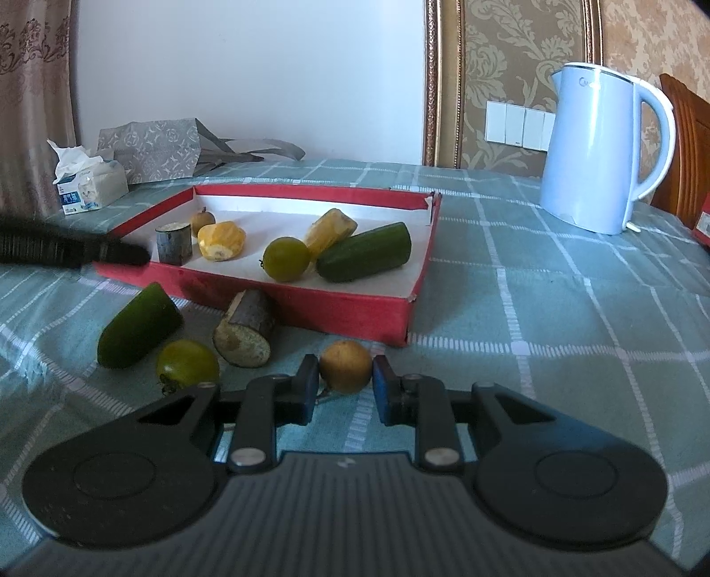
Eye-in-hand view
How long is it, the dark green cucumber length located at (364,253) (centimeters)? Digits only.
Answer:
7.7
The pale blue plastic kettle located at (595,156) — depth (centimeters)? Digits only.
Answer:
32.3
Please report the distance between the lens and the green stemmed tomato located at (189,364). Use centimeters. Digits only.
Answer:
15.0
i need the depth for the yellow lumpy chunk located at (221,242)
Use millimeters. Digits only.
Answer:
277
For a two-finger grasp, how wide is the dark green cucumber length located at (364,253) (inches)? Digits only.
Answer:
1.3
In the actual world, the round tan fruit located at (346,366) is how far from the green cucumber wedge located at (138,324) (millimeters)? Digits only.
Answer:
140
